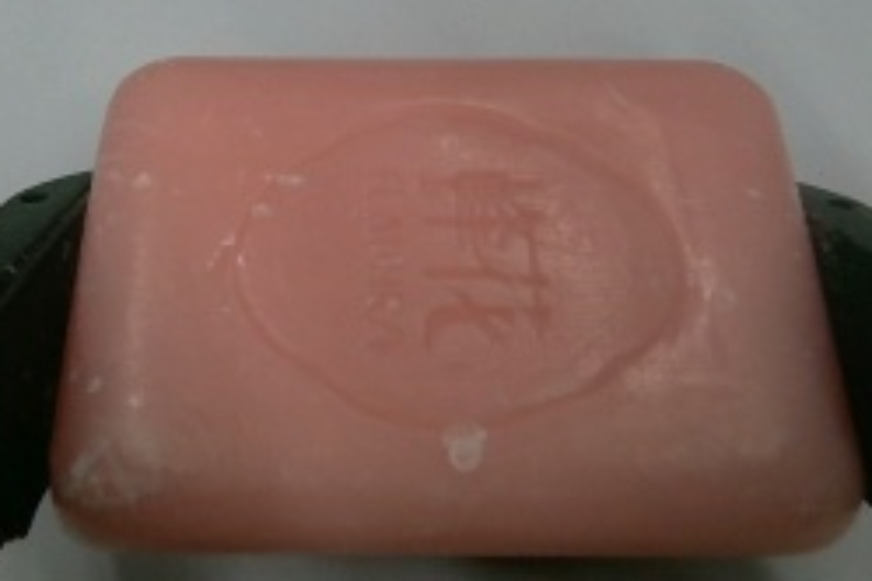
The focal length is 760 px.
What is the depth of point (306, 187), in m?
0.078
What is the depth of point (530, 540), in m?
0.068
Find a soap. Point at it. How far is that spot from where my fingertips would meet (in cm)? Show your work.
Where the fingertips would meet: at (419, 232), depth ≈ 11.2 cm
Soap: at (450, 337), depth ≈ 7.2 cm
Ahead = object depth - fingertip depth = 7.2 - 11.2 = -4.0 cm
Right of the fingertips ≈ 0.0 cm
Down from the fingertips ≈ 0.7 cm
Distance = sqrt(ahead^2 + right^2 + down^2) = sqrt((-4.0)^2 + 0.0^2 + 0.7^2) = 4.1 cm
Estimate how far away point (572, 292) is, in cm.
7.3
